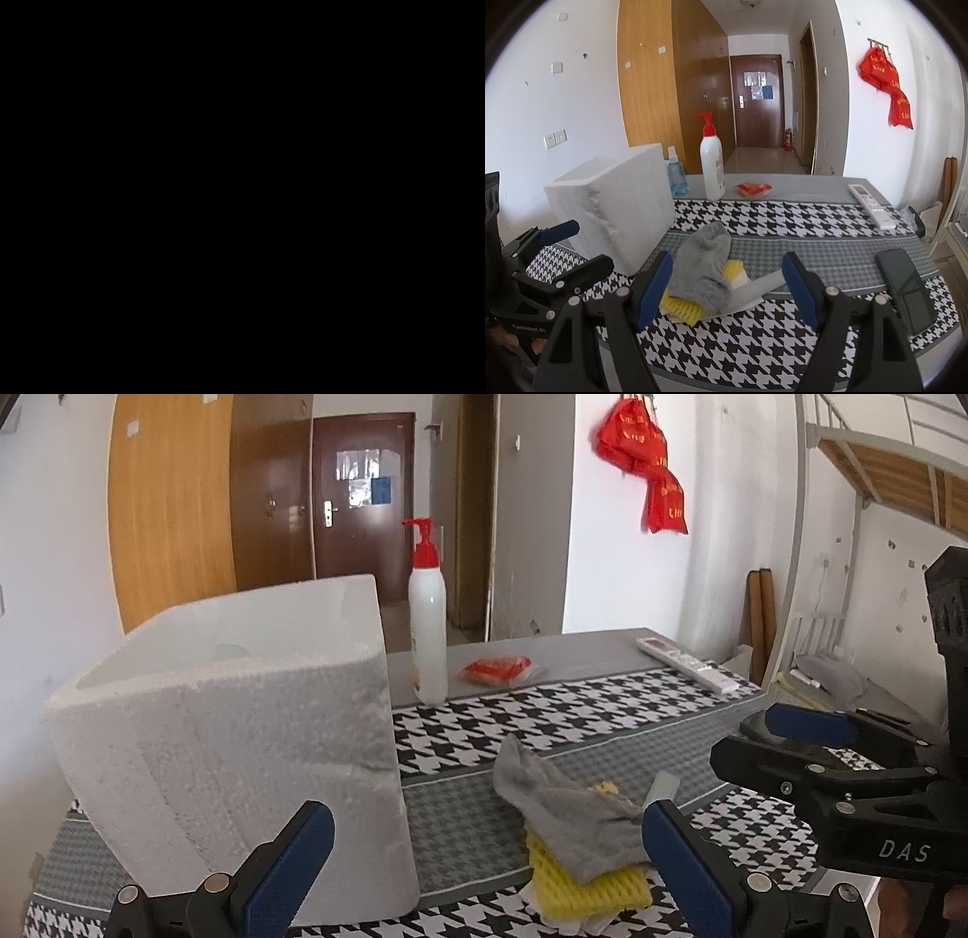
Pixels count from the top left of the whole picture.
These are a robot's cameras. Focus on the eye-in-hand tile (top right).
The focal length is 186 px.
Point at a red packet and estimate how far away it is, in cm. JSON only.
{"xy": [753, 188], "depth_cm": 41.9}
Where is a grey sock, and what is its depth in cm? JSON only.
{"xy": [703, 267], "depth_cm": 21.8}
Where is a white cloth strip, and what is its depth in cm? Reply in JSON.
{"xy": [757, 289], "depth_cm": 21.1}
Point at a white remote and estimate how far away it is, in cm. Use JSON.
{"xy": [872, 205], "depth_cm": 32.1}
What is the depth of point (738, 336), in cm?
16.8
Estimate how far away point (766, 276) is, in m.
0.226
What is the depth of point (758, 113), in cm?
339.0
